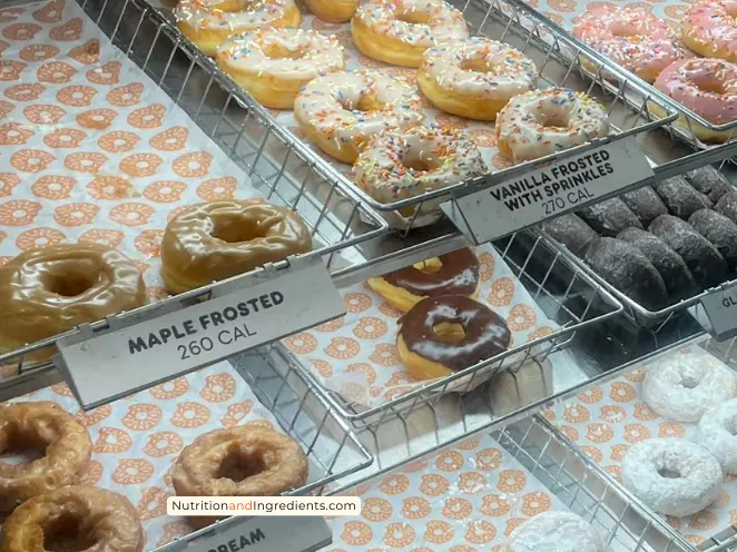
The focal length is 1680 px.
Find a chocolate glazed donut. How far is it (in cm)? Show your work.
Pixel: (449, 344)
Edges: (398, 344), (505, 326)
Size in the image = √((505 - 398)² + (344 - 326)²) = 109 px
Physical size ≈ 7.8 cm
Depth = focal length × physical size / size in the image = 1680 × 7.8 / 109 = 120.2 cm
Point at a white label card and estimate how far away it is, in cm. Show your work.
Pixel: (197, 334)
Edges: (66, 376), (335, 287)
Size in the image = √((335 - 66)² + (376 - 287)²) = 283 px
Physical size ≈ 15.7 cm
Depth = focal length × physical size / size in the image = 1680 × 15.7 / 283 = 93.2 cm
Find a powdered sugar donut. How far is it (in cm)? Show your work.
Pixel: (671, 475)
Edges: (622, 463), (719, 488)
Size in the image = √((719 - 622)² + (488 - 463)²) = 100 px
Physical size ≈ 8.1 cm
Depth = focal length × physical size / size in the image = 1680 × 8.1 / 100 = 136.1 cm
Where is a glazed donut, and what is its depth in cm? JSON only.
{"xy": [55, 293], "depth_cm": 99.1}
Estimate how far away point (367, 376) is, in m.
1.19
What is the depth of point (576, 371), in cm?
117.1
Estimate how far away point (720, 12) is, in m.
1.32
